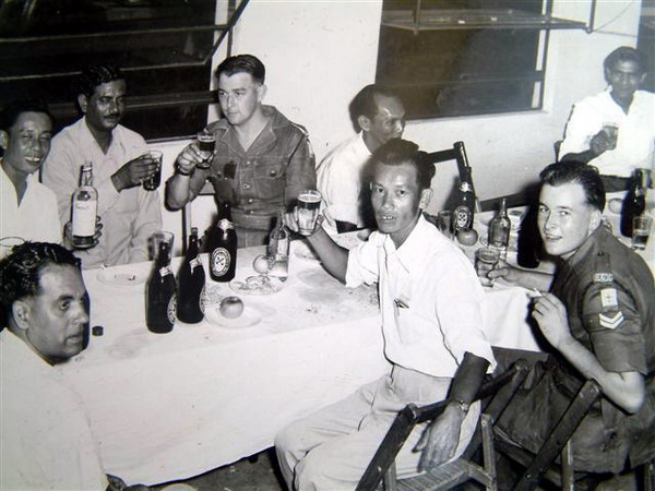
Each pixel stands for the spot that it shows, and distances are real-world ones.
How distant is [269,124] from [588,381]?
2416 millimetres

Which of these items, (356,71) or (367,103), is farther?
(356,71)

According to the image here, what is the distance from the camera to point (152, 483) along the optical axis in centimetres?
231

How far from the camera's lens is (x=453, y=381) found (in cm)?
225

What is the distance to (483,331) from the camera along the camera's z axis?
2207mm

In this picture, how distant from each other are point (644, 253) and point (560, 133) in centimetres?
352

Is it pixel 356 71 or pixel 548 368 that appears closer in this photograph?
pixel 548 368

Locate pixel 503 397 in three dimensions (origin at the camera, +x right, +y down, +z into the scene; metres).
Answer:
(0.63, 0.54, 2.30)

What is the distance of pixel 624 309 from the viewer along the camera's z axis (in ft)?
7.16

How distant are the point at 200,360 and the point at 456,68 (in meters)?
13.2

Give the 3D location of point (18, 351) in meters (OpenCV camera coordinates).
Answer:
(-0.87, 0.30, 1.82)

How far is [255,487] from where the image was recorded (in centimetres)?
296

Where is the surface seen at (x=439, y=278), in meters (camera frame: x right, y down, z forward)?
(0.39, 0.12, 2.29)

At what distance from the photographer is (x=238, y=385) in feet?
7.72

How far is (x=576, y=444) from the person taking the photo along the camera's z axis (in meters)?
2.32

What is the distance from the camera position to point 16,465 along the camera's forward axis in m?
1.76

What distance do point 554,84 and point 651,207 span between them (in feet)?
9.03

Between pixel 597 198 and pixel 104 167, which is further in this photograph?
pixel 104 167

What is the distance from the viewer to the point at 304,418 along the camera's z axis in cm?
249

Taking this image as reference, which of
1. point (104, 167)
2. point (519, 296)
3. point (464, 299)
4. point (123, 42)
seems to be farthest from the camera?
point (123, 42)

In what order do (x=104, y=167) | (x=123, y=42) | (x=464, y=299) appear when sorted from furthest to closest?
(x=123, y=42) → (x=104, y=167) → (x=464, y=299)

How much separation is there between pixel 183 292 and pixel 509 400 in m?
1.29

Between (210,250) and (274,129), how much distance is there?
1.24 metres
